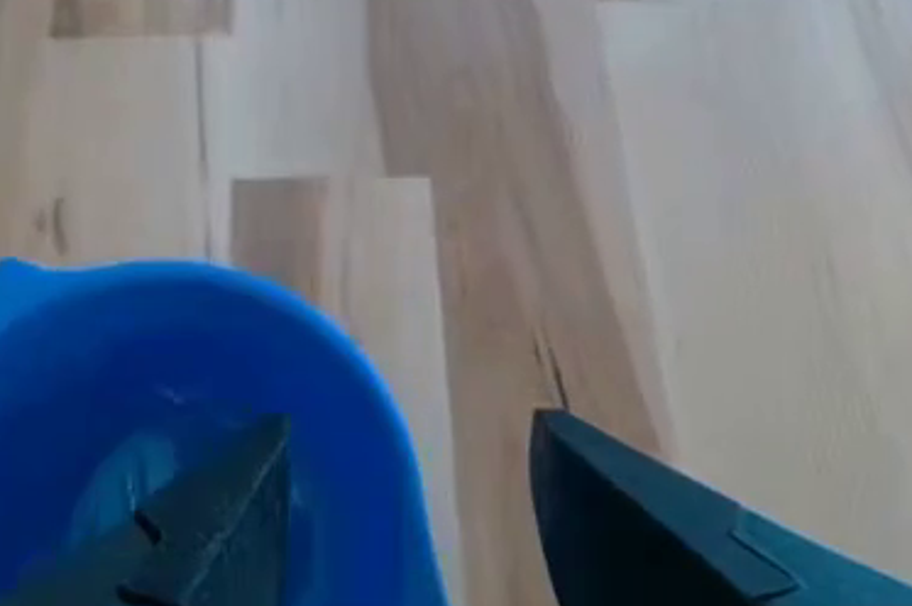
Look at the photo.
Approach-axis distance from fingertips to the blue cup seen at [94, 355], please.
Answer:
About 1.9 centimeters.
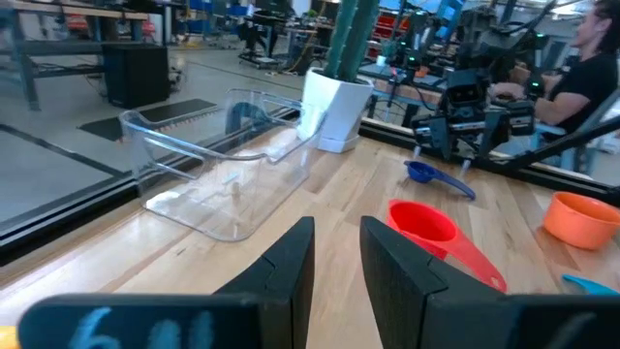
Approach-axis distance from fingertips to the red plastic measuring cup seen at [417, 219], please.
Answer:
About 25.1 centimeters.
